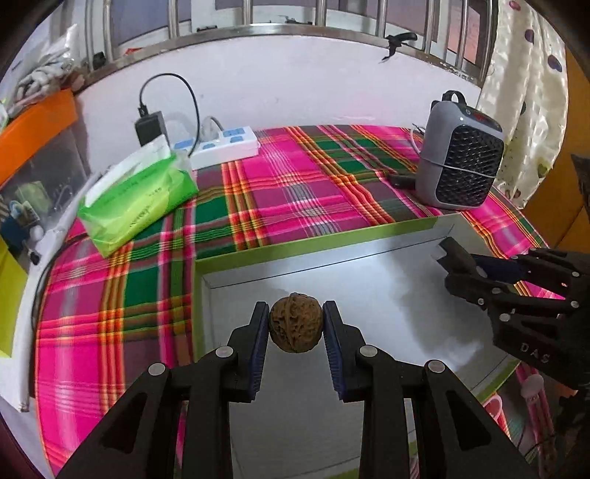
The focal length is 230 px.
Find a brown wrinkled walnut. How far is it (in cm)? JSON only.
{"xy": [295, 321], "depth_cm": 10.4}
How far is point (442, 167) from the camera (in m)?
0.192
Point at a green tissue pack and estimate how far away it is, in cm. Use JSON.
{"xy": [136, 199], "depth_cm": 19.3}
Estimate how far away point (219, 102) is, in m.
0.349
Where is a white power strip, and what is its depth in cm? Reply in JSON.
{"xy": [225, 144], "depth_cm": 28.5}
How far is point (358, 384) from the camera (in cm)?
6.6
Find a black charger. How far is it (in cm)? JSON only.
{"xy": [149, 127], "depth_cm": 23.0}
